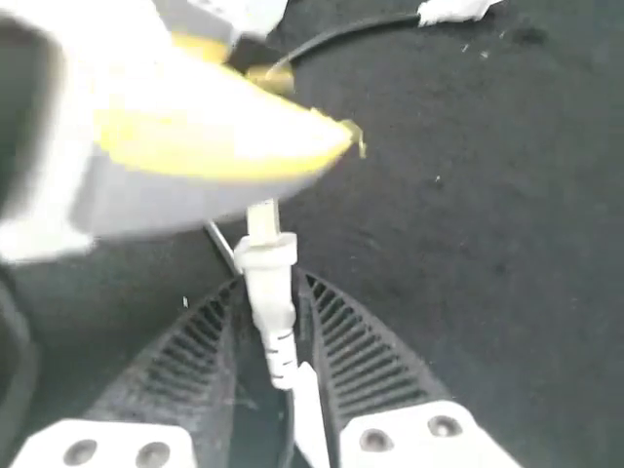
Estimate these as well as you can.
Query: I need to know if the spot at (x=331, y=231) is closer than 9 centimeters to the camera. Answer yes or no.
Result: No
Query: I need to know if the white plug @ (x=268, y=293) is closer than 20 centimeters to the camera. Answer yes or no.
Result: Yes
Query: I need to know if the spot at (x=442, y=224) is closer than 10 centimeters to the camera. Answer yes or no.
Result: No
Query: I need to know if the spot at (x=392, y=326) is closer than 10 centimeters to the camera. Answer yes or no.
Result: No
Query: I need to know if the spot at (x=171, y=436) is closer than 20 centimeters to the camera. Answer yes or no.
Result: Yes
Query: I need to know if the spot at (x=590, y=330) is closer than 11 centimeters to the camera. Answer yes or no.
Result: No
